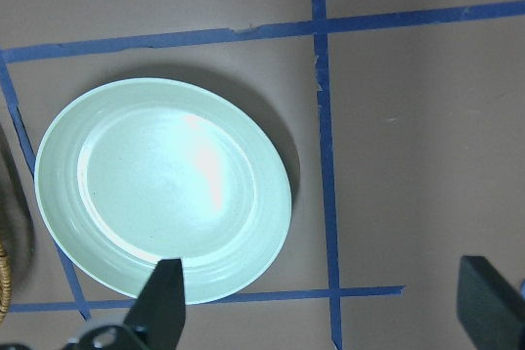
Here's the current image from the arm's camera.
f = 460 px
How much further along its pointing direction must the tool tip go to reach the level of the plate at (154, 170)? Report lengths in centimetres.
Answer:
Roughly 20.0 cm
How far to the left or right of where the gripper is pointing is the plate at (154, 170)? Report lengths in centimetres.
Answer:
Left 12.0 cm
